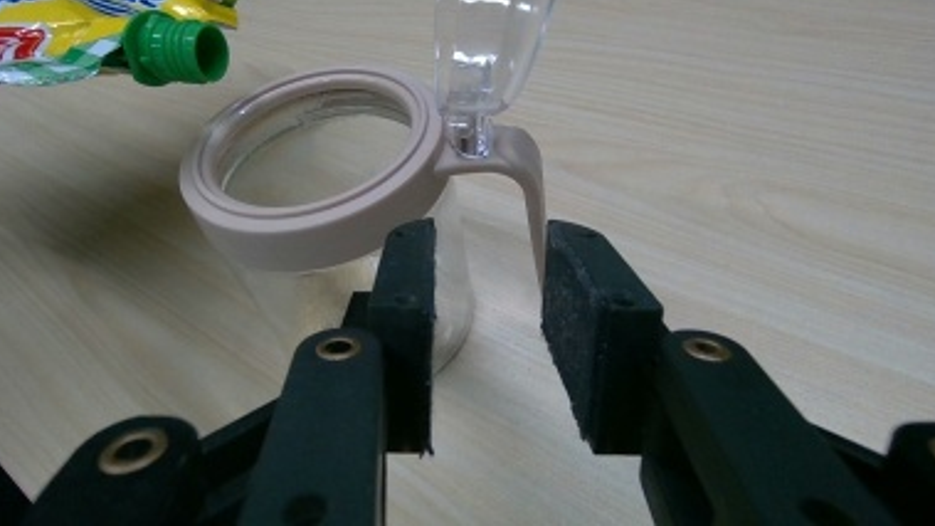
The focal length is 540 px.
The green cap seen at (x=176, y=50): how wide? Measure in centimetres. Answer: Just about 1.6 cm.
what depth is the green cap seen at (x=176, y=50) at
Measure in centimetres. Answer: Somewhere near 14.9 cm.
